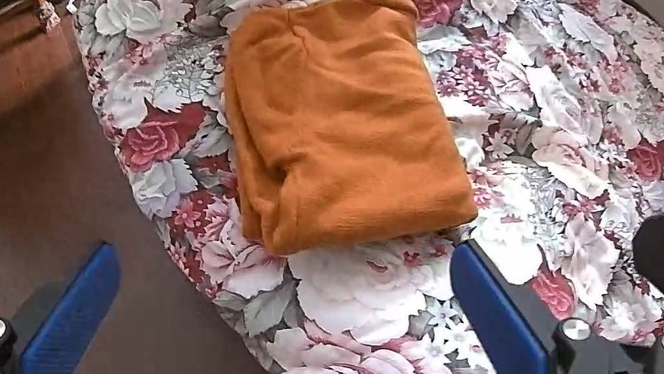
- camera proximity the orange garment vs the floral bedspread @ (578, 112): the orange garment
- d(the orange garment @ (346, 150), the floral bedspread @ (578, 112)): 30.1 centimeters
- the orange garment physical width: 14.5 centimeters
